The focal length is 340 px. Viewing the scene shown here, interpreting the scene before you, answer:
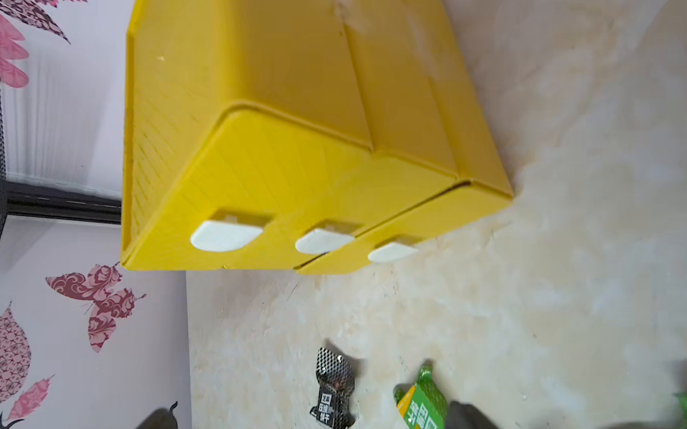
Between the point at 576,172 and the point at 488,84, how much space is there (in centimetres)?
9.5

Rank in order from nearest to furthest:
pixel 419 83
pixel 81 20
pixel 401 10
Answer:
pixel 419 83
pixel 401 10
pixel 81 20

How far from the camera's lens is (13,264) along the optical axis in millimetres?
606

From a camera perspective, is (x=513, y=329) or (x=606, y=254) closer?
(x=606, y=254)

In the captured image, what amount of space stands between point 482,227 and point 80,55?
0.56 meters

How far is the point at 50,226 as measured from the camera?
671mm

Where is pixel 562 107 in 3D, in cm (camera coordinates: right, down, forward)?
(14.7, -6.7, 25.2)

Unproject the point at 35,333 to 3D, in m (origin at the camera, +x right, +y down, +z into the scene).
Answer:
(-0.584, 0.211, 0.589)

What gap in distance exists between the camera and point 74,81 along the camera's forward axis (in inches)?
19.48

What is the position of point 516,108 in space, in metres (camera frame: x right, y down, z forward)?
(0.127, -0.073, 0.274)

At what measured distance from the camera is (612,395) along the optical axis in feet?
0.70

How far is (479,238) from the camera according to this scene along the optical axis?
28.2 cm

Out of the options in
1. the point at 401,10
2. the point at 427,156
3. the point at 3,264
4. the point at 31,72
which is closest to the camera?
the point at 427,156

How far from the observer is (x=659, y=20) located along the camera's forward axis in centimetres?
22.2

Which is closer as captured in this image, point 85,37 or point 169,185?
point 169,185

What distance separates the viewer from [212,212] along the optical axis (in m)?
0.18

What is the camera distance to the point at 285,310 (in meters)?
0.46

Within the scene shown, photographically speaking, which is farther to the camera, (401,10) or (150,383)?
(150,383)

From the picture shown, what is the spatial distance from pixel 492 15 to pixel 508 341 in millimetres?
238

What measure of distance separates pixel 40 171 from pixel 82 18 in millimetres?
384

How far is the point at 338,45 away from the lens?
0.572 feet

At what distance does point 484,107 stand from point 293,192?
19.0 centimetres

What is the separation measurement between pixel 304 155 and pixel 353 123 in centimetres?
2.6
